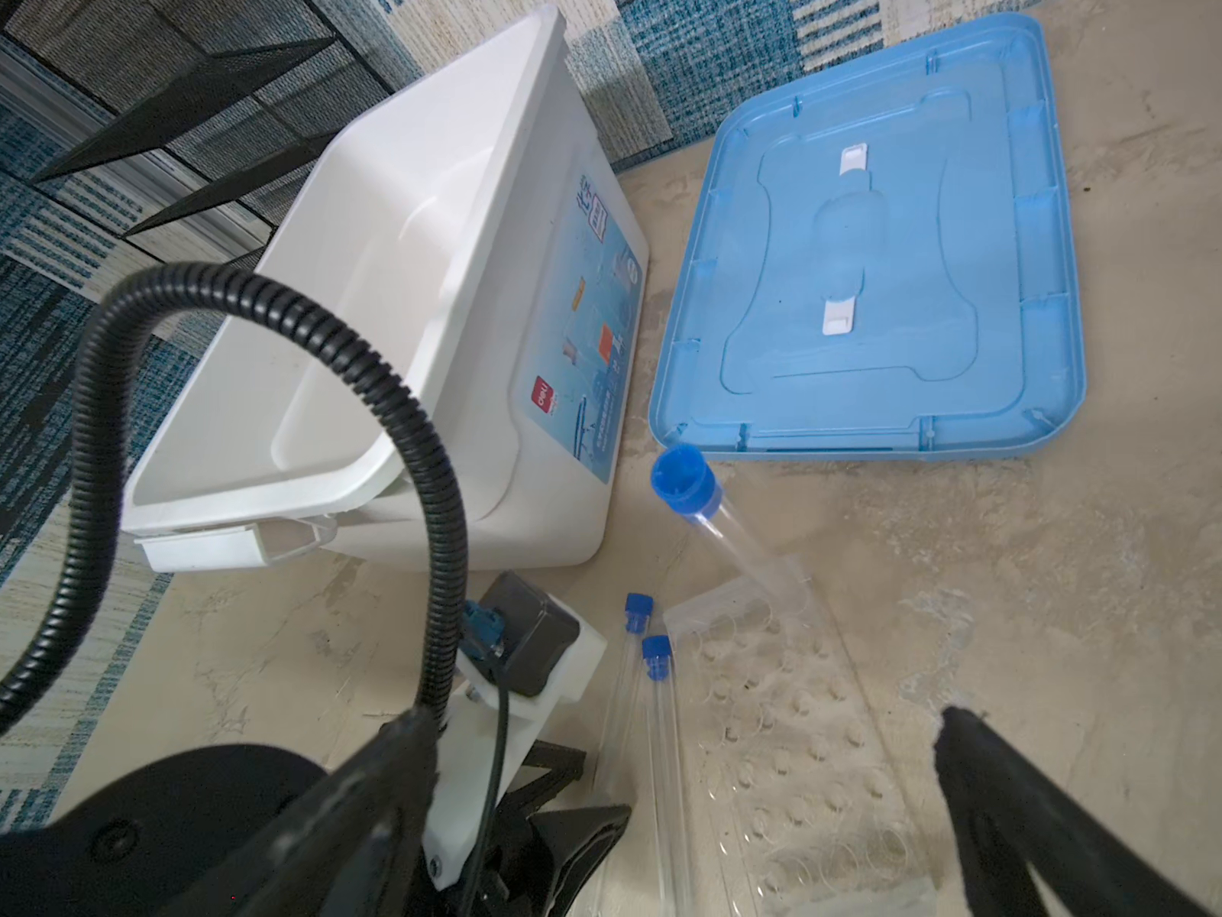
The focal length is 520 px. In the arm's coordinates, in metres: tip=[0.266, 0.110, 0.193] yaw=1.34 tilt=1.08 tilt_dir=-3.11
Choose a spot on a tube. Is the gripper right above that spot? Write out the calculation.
Tube: pixel (672, 826)
Where the gripper would land: (855, 775)
Offset right in the picture ≈ -0.092 m
Offset up in the picture ≈ -0.019 m
Picture right, in the arm's axes = (cos(yaw), sin(yaw)) = (cos(1.34), sin(1.34)) = (0.229, 0.973)
Picture up, in the arm's axes = (-sin(yaw), cos(yaw)) = (-0.973, 0.229)
Move = offset right × picture right + offset up × picture up = -0.092 × (0.229, 0.973) + (-0.019) × (-0.973, 0.229) = (-0.003, -0.094) m
Target = tip + move = (0.266, 0.110) + (-0.003, -0.094) = (0.263, 0.016) m
Distance to move = √((-0.003)² + (-0.094)²) = 0.094 m
Lined up (within 0.02 m)? 0.094 ≥ 0.02, so no
